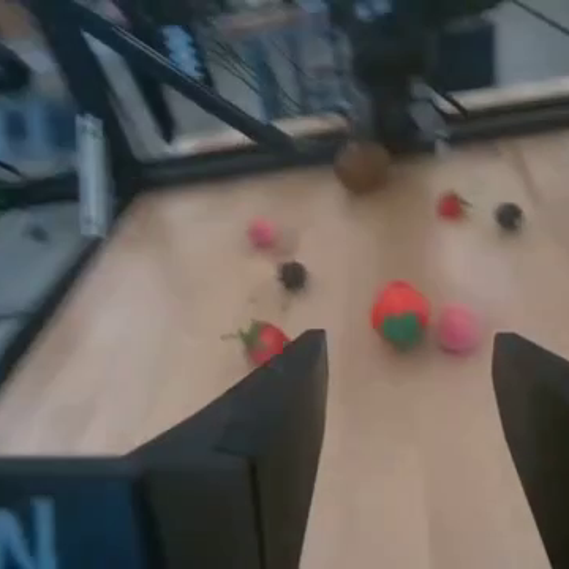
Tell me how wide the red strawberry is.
about 0.046 m

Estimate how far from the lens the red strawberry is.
about 0.350 m

